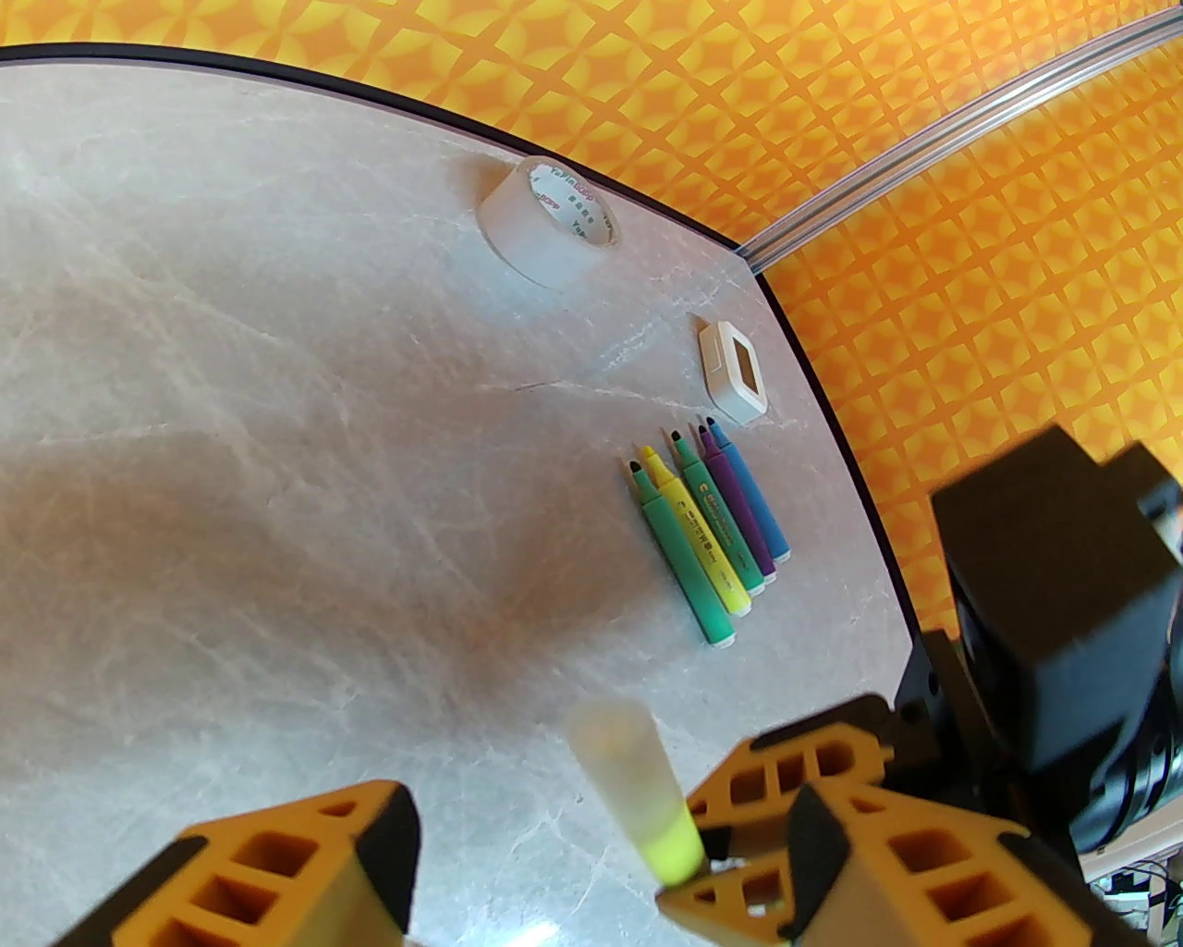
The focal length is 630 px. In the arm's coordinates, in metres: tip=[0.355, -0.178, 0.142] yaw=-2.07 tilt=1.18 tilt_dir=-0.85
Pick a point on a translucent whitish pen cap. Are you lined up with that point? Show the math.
Translucent whitish pen cap: at (659, 804)
Going straight down, the gripper lands at: (300, 799)
Gap right in the picture ≈ 0.030 m
Gap up in the picture ≈ -0.002 m
Picture right, in the arm's axes = (cos(yaw), sin(yaw)) = (cos(-2.07), sin(-2.07)) = (-0.479, -0.878)
Picture up, in the arm's axes = (-sin(yaw), cos(yaw)) = (0.878, -0.479)
Move = gap right * picture right + gap up * picture up = 0.030 * (-0.479, -0.878) + (-0.002) * (0.878, -0.479) = (-0.016, -0.025) m
New position = tip + move = (0.355, -0.178) + (-0.016, -0.025) = (0.339, -0.203) m
Length of the move = sqrt((-0.016)^2 + (-0.025)^2) = 0.030 m
Lined up (within 0.02 m)? 0.030 >= 0.02, so no
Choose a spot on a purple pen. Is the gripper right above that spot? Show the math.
Purple pen: at (721, 468)
Going straight down, the gripper lands at: (300, 799)
Gap right in the picture ≈ 0.246 m
Gap up in the picture ≈ 0.241 m
Picture right, in the arm's axes = (cos(yaw), sin(yaw)) = (cos(-2.07), sin(-2.07)) = (-0.479, -0.878)
Picture up, in the arm's axes = (-sin(yaw), cos(yaw)) = (0.878, -0.479)
Move = gap right * picture right + gap up * picture up = 0.246 * (-0.479, -0.878) + 0.241 * (0.878, -0.479) = (0.094, -0.331) m
New position = tip + move = (0.355, -0.178) + (0.094, -0.331) = (0.449, -0.509) m
Length of the move = sqrt(0.094^2 + (-0.331)^2) = 0.344 m
Lined up (within 0.02 m)? 0.344 >= 0.02, so no
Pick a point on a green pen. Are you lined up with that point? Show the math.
Green pen: at (700, 593)
Going straight down, the gripper lands at: (300, 799)
Gap right in the picture ≈ 0.209 m
Gap up in the picture ≈ 0.137 m
Picture right, in the arm's axes = (cos(yaw), sin(yaw)) = (cos(-2.07), sin(-2.07)) = (-0.479, -0.878)
Picture up, in the arm's axes = (-sin(yaw), cos(yaw)) = (0.878, -0.479)
Move = gap right * picture right + gap up * picture up = 0.209 * (-0.479, -0.878) + 0.137 * (0.878, -0.479) = (0.020, -0.249) m
New position = tip + move = (0.355, -0.178) + (0.020, -0.249) = (0.375, -0.427) m
Length of the move = sqrt(0.020^2 + (-0.249)^2) = 0.250 m
Lined up (within 0.02 m)? 0.250 >= 0.02, so no
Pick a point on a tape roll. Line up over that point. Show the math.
Tape roll: at (543, 218)
Going straight down, the gripper lands at: (300, 799)
Gap right in the picture ≈ 0.055 m
Gap up in the picture ≈ 0.321 m
Picture right, in the arm's axes = (cos(yaw), sin(yaw)) = (cos(-2.07), sin(-2.07)) = (-0.479, -0.878)
Picture up, in the arm's axes = (-sin(yaw), cos(yaw)) = (0.878, -0.479)
Move = gap right * picture right + gap up * picture up = 0.055 * (-0.479, -0.878) + 0.321 * (0.878, -0.479) = (0.255, -0.202) m
New position = tip + move = (0.355, -0.178) + (0.255, -0.202) = (0.610, -0.380) m
Length of the move = sqrt(0.255^2 + (-0.202)^2) = 0.325 m
Lined up before moving (within 0.02 m)? 0.325 >= 0.02, so no
